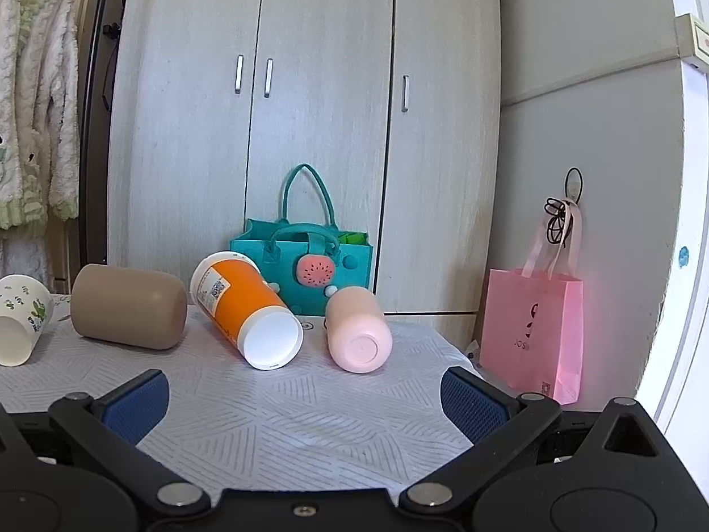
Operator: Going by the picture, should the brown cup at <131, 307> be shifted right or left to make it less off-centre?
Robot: right
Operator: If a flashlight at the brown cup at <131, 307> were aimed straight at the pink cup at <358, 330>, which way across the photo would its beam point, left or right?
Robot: right
